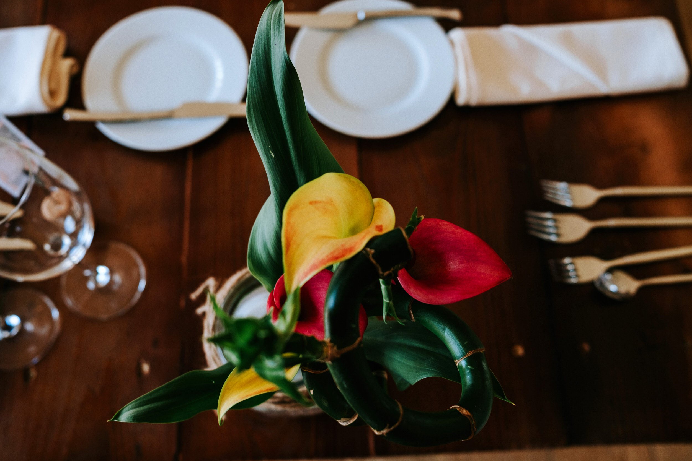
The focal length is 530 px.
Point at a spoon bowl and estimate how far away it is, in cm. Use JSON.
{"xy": [617, 284], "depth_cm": 49.2}
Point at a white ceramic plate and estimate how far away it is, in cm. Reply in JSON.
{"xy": [165, 74], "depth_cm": 54.6}
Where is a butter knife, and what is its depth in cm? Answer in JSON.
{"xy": [159, 115], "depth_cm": 50.7}
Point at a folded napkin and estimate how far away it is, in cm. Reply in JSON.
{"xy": [565, 61], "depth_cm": 55.2}
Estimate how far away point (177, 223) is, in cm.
50.5
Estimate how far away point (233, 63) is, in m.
0.540
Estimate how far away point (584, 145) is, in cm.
54.5
